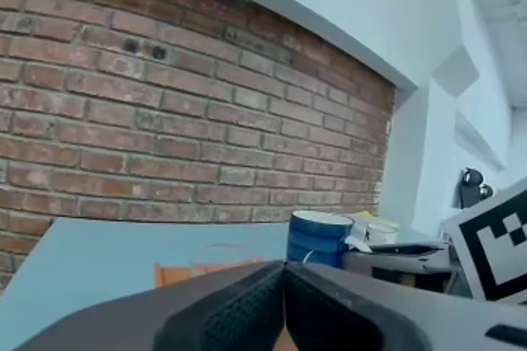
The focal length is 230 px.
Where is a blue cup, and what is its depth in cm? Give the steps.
Position in the image: (315, 235)
Edge pixels: (289, 233), (344, 242)
Span in pixels = sqrt((344 - 289)**2 + (242 - 233)**2) = 56 px
Actual span ~ 5.9 cm
Depth = focal length * actual span / span in pixels = 230 * 5.9 / 56 = 24.2 cm
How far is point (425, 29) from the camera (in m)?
0.94
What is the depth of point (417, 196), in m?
0.93
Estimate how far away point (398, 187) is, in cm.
101.0
